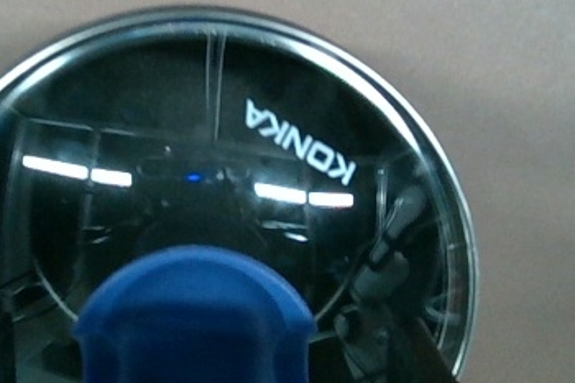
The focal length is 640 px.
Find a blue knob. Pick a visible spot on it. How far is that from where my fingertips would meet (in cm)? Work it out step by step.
Where the fingertips would meet: at (201, 353), depth: about 16.4 cm
Blue knob: at (188, 360), depth: about 14.6 cm
Forward = object depth - fingertip depth = 14.6 - 16.4 = -1.8 cm
Right of the fingertips: about -0.2 cm
Down from the fingertips: about -0.5 cm
Distance = sqrt(forward^2 + right^2 + down^2) = sqrt((-1.8)^2 + (-0.2)^2 + (-0.5)^2) = 1.9 cm
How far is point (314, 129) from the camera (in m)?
0.188
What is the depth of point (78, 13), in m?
0.262
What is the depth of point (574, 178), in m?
0.282
